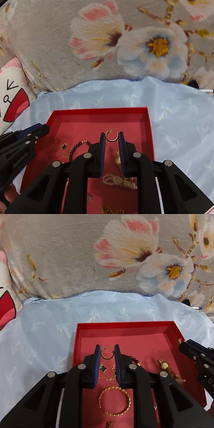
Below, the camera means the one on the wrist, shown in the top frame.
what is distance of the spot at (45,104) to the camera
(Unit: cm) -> about 36.4cm
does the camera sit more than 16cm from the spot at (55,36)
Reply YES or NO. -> YES
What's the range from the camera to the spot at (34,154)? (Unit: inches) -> about 3.4in
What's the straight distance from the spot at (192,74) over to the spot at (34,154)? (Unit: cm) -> about 44.2cm
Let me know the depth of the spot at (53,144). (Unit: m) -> about 0.233m
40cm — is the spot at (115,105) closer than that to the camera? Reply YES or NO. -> YES
